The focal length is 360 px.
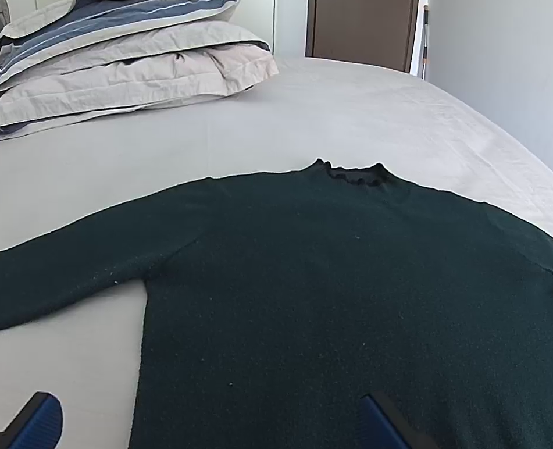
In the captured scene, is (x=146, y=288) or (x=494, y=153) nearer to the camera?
(x=146, y=288)

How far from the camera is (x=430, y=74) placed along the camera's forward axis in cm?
257.8

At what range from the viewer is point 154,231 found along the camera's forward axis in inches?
13.31

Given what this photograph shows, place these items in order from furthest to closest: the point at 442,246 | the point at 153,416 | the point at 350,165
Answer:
the point at 350,165, the point at 442,246, the point at 153,416

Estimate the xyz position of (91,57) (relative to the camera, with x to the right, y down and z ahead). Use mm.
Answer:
(-390, -402, 668)

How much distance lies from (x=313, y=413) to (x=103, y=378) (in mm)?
148

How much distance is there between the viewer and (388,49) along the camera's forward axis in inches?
105.62

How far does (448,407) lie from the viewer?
0.21m

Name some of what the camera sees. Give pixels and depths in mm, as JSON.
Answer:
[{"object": "sweater", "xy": [323, 330], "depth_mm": 264}, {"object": "folded duvet", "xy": [125, 45], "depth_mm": 682}, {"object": "bed", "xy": [265, 120], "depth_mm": 664}]

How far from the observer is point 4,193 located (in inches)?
16.53

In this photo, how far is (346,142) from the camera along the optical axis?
0.61 m

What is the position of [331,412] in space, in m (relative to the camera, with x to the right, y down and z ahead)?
(0.040, 0.119, 0.207)

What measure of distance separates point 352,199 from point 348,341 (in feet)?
0.72

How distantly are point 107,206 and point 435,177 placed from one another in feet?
1.62

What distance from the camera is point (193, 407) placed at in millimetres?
198

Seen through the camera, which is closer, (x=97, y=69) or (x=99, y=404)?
(x=99, y=404)

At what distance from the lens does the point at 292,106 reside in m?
0.77

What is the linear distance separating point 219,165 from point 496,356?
409 mm
